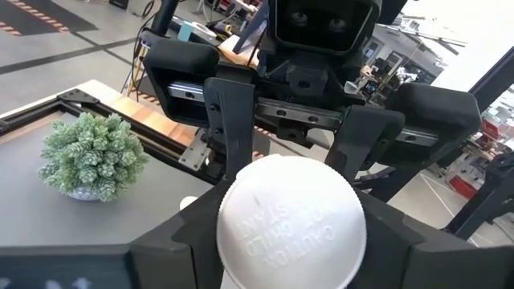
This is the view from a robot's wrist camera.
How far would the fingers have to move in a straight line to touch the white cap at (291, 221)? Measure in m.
0.037 m
